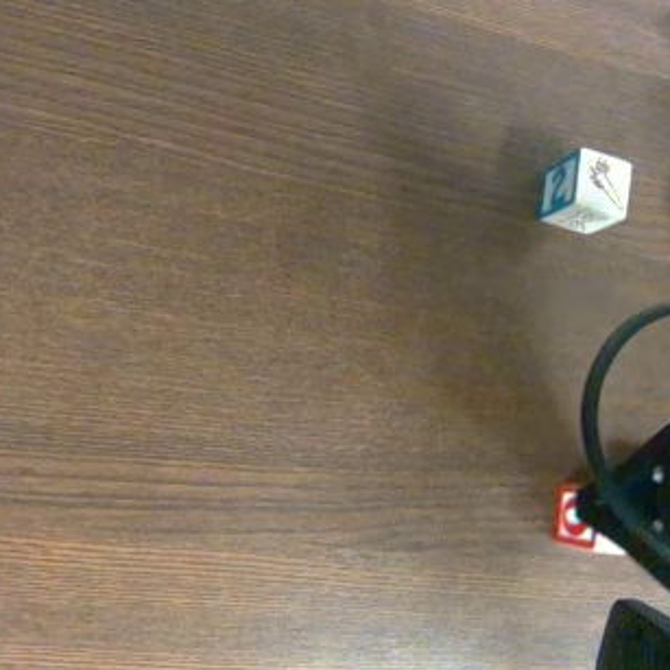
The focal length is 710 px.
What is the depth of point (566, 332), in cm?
37.3
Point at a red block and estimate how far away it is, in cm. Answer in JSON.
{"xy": [575, 518], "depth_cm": 35.4}
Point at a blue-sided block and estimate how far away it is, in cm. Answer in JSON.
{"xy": [585, 190], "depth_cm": 34.7}
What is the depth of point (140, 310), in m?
0.316
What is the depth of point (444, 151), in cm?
36.3
